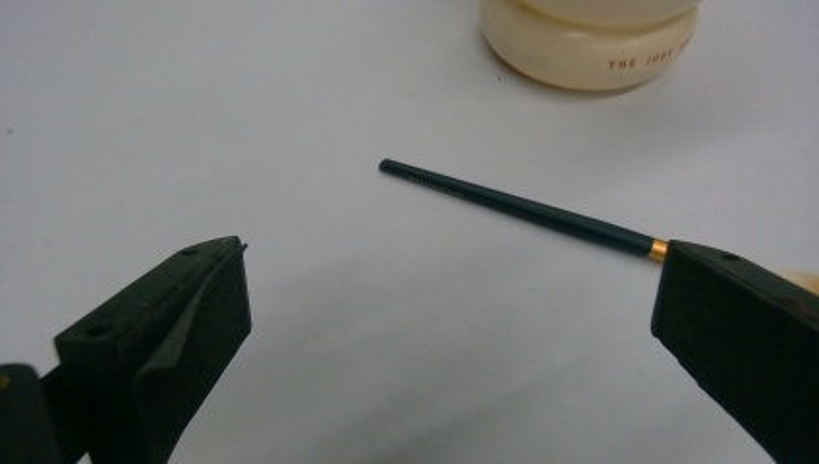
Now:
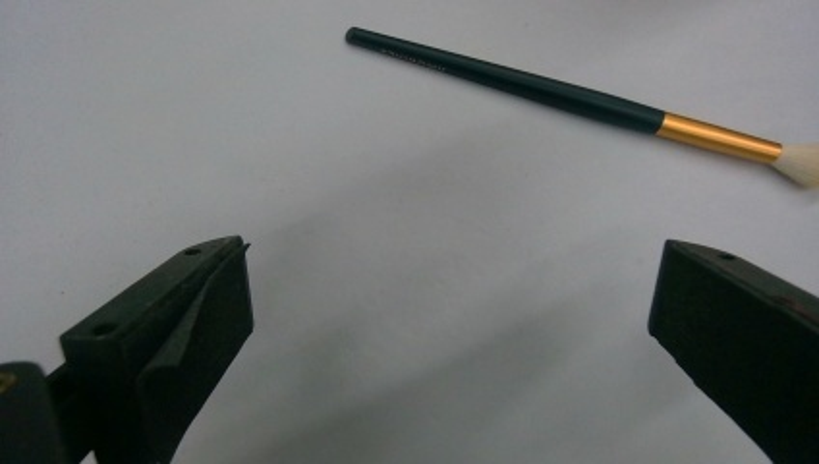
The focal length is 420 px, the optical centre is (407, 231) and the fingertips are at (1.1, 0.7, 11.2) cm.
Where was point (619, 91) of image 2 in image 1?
[613, 220]
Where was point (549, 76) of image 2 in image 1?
[555, 205]
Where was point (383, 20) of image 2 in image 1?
[411, 153]
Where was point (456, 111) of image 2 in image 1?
[472, 231]
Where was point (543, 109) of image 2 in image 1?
[549, 232]
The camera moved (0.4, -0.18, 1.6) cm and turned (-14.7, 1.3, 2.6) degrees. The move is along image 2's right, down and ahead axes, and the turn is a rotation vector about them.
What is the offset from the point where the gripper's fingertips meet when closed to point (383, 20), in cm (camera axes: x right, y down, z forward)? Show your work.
Match in image 1: (411, 153)
Lens distortion: small, but the shift is too small to rely on once the turn is undone
Depth ≈ 14.9 cm
Right of the camera = (x - centre x) · depth / focal length = (383 - 407) · 14.9 / 420 = -0.9 cm
Down from the camera = (y - centre y) · depth / focal length = (20 - 231) · 14.9 / 420 = -7.5 cm
Offset = (right, down, depth) - fingertips = (-0.9, -7.5, 14.9) - (1.1, 0.7, 11.2) = (-2.0, -8.2, 3.7) cm
Between the fingers? no
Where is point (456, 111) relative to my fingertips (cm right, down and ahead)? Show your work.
Match in image 1: (472, 231)
Lens distortion: small
Corrected for the turn = (472, 231) rotated by (14.7, -1.3, -2.6) degrees = (462, 118)
Parallax in y = 118 - 111 = 7 px, too small to triangulate
Depth ≈ 13.7 cm
Right of the camera = (x - centre x) · depth / focal length = (456 - 407) · 13.7 / 420 = 1.6 cm
Down from the camera = (y - centre y) · depth / focal length = (111 - 231) · 13.7 / 420 = -3.9 cm
Offset = (right, down, depth) - fingertips = (1.6, -3.9, 13.7) - (1.1, 0.7, 11.2) = (0.5, -4.6, 2.5) cm
Between the fingers? no
